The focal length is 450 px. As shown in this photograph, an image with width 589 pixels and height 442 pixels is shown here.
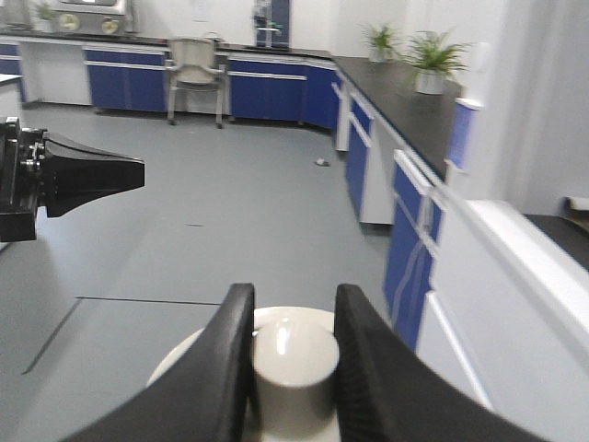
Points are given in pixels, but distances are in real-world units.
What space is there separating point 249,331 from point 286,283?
6.300ft

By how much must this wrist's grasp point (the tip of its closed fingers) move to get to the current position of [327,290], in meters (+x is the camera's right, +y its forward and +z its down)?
(0.141, 1.841, 0.333)

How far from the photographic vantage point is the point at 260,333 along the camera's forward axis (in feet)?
0.36

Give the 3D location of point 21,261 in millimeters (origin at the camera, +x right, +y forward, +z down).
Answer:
(-1219, 2043, 243)

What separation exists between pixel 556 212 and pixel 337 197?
2214mm

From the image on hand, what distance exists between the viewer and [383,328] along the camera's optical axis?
92 mm

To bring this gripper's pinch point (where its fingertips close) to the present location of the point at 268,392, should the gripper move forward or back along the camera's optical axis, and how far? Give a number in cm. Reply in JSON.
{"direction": "back", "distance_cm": 2.2}

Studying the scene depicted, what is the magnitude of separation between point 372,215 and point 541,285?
1904mm

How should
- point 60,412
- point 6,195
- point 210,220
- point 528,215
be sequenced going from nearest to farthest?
point 6,195 → point 528,215 → point 60,412 → point 210,220

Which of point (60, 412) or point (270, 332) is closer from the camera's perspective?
point (270, 332)

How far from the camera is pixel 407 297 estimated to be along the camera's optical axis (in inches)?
58.10

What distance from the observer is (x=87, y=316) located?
1721 millimetres

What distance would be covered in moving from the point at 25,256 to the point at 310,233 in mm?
1367

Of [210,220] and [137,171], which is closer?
[137,171]

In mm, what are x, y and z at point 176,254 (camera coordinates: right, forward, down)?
(-563, 2164, 229)

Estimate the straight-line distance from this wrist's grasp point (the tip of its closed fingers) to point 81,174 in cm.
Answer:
27.6

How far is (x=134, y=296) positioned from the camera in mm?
1843

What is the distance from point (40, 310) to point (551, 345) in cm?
176.1

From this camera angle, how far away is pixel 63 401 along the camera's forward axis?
4.436ft

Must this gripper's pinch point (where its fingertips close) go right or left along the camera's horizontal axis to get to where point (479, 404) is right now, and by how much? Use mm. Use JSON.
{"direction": "right", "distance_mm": 27}

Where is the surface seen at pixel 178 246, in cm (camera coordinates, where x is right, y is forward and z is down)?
(-57.4, 223.9, 19.6)

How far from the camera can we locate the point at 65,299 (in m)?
1.80

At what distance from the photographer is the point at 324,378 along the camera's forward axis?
0.10m

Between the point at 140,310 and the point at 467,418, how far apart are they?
185.0cm

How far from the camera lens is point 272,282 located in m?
2.00

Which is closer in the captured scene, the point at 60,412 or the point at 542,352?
the point at 542,352

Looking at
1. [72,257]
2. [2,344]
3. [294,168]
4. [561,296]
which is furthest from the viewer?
[294,168]
